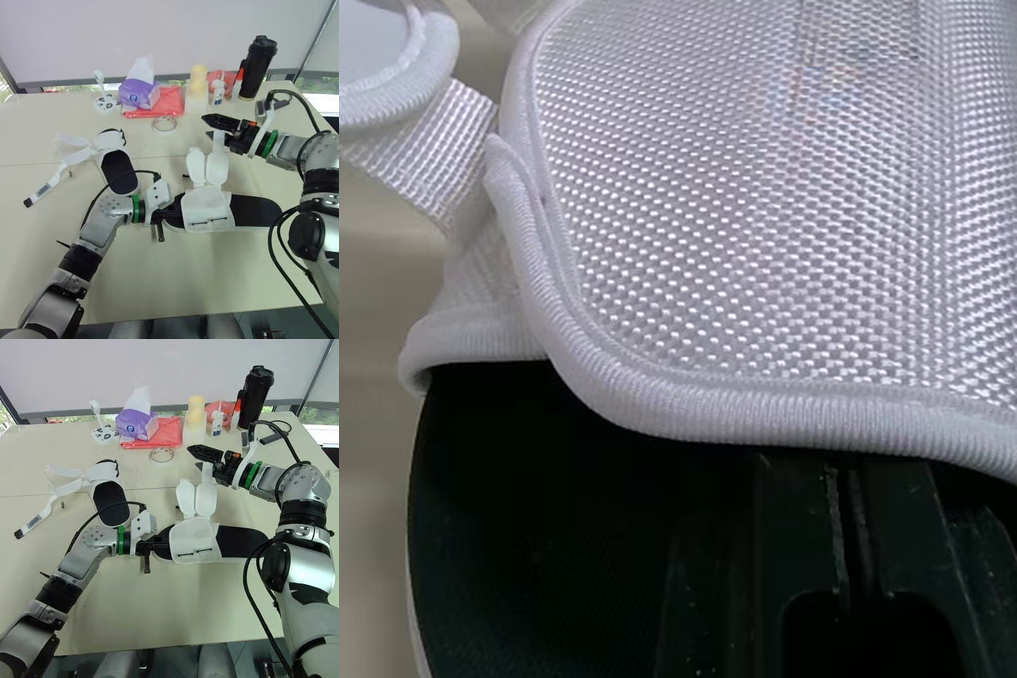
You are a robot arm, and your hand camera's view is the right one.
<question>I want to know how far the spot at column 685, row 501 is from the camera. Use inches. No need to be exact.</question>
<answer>3 inches</answer>
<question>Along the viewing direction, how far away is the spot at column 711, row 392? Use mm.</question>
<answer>74 millimeters</answer>
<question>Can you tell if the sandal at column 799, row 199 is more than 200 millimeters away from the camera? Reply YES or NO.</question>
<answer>NO</answer>
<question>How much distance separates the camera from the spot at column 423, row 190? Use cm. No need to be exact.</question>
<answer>12 centimeters</answer>
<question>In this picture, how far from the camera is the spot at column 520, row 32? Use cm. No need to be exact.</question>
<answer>13 centimeters</answer>
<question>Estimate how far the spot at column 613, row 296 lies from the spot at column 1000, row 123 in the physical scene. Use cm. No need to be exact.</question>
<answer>6 centimeters</answer>
